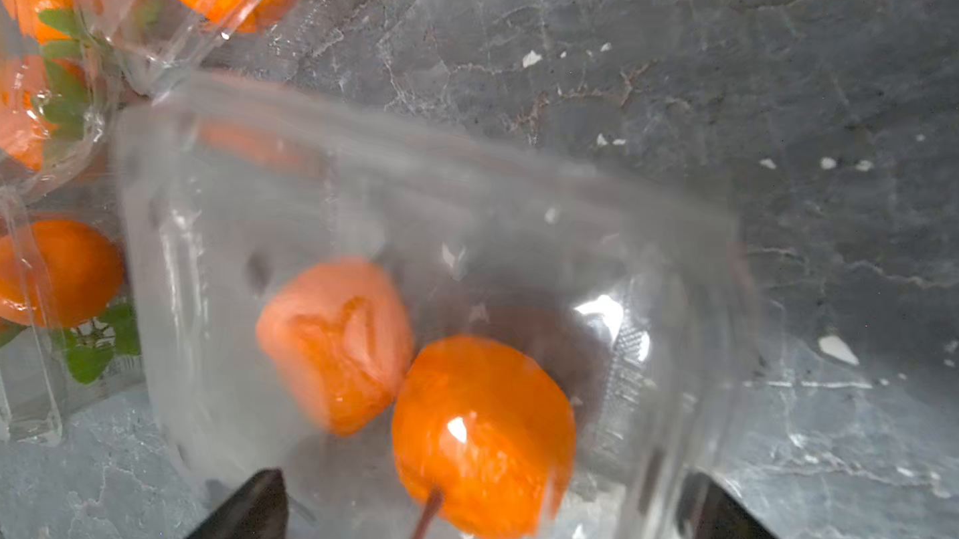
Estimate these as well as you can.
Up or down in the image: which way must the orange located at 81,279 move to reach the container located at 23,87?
Up.

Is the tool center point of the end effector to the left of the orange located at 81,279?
Nope.

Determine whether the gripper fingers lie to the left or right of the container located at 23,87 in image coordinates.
Right.

